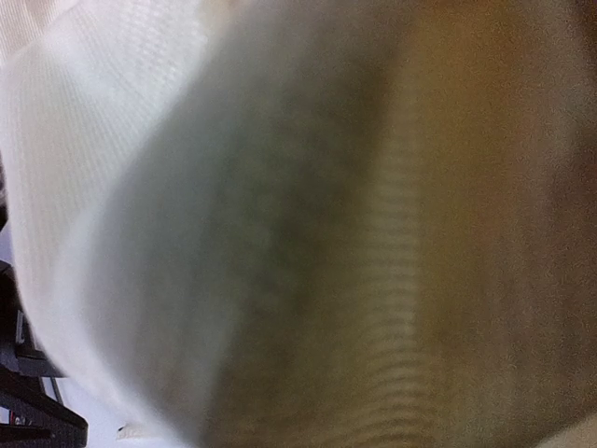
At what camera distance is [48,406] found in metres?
0.09

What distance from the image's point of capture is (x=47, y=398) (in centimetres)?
9.2

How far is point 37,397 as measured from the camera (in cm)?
8.9
